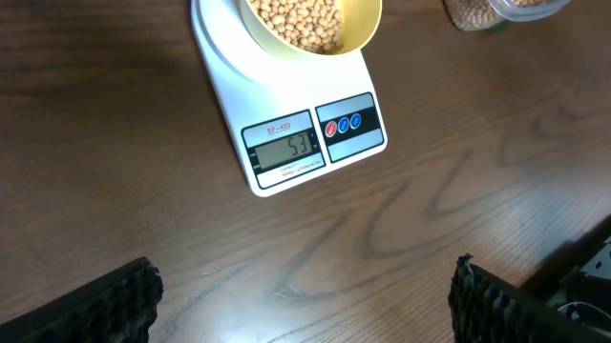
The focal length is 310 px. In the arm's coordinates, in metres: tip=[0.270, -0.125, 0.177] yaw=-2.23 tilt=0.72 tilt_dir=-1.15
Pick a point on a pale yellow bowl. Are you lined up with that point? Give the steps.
Pale yellow bowl: pixel (359, 34)
Going straight down, the gripper lands at: (223, 242)
Offset right in the picture ~ 0.091 m
Offset up in the picture ~ 0.173 m
Picture right, in the arm's axes = (cos(yaw), sin(yaw)) = (cos(-2.23), sin(-2.23)) = (-0.612, -0.790)
Picture up, in the arm's axes = (-sin(yaw), cos(yaw)) = (0.790, -0.612)
Move = offset right * picture right + offset up * picture up = 0.091 * (-0.612, -0.790) + 0.173 * (0.790, -0.612) = (0.081, -0.178) m
New position = tip + move = (0.270, -0.125) + (0.081, -0.178) = (0.351, -0.303) m
Distance to move = sqrt(0.081**2 + (-0.178)**2) = 0.196 m
Lined up (within 0.02 m)? 0.196 >= 0.02, so no
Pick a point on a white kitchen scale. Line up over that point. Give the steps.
White kitchen scale: pixel (300, 106)
Going straight down, the gripper lands at: (223, 242)
Offset right in the picture ~ 0.058 m
Offset up in the picture ~ 0.122 m
Picture right, in the arm's axes = (cos(yaw), sin(yaw)) = (cos(-2.23), sin(-2.23)) = (-0.612, -0.790)
Picture up, in the arm's axes = (-sin(yaw), cos(yaw)) = (0.790, -0.612)
Move = offset right * picture right + offset up * picture up = 0.058 * (-0.612, -0.790) + 0.122 * (0.790, -0.612) = (0.061, -0.120) m
New position = tip + move = (0.270, -0.125) + (0.061, -0.120) = (0.331, -0.245) m
Distance to move = sqrt(0.061**2 + (-0.120)**2) = 0.135 m
Lined up before moving (within 0.02 m)? 0.135 >= 0.02, so no
